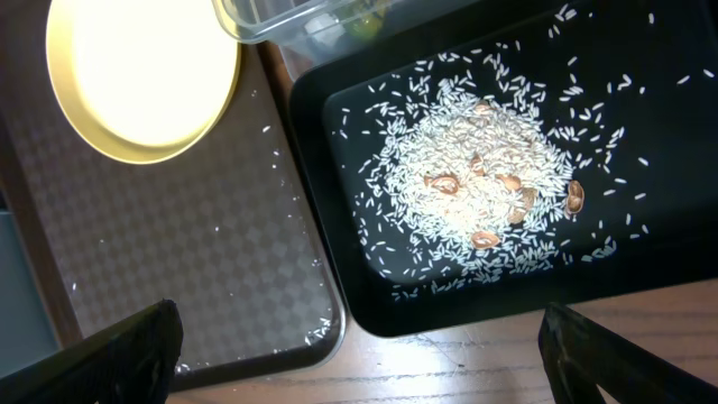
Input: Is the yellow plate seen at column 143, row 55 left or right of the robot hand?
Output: left
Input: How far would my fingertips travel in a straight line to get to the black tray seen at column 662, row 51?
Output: 25.7 cm
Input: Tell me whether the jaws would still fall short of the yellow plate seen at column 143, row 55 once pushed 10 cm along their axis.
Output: yes
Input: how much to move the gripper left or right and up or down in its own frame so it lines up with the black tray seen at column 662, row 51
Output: right 18.5 cm, up 6.3 cm
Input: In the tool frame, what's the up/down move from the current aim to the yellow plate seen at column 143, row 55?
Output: up 5.6 cm
